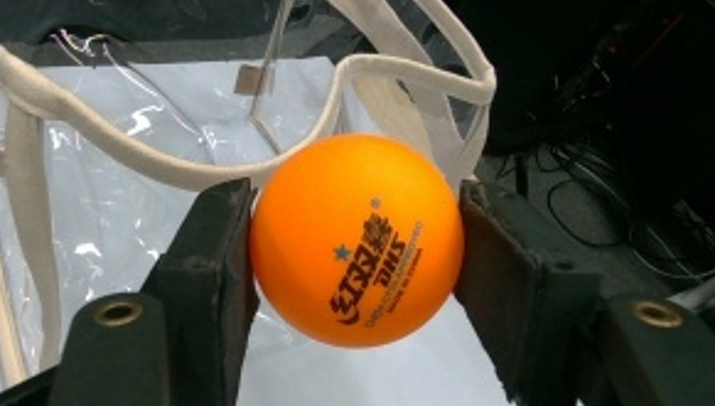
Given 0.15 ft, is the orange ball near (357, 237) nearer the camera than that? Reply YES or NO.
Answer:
NO
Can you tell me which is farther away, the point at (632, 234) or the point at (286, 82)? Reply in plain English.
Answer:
The point at (632, 234), I'd say.
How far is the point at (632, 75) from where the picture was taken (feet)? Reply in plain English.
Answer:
Maybe 6.0 ft.
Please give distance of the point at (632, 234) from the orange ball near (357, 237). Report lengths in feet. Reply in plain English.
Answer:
approx 5.8 ft
